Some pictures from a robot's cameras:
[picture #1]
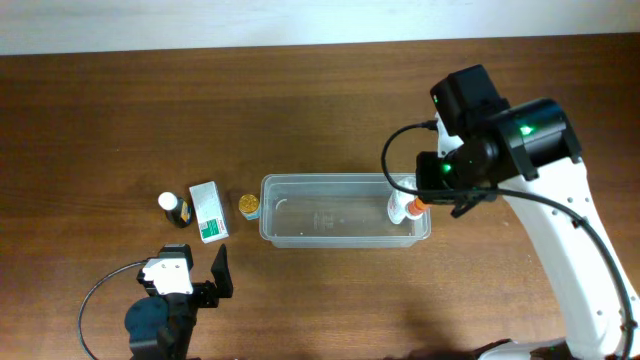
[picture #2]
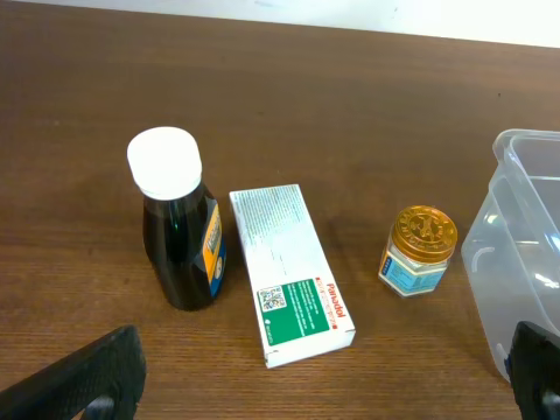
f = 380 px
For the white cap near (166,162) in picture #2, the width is 3.0 cm.
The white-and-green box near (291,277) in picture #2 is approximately 4.7 cm in width.
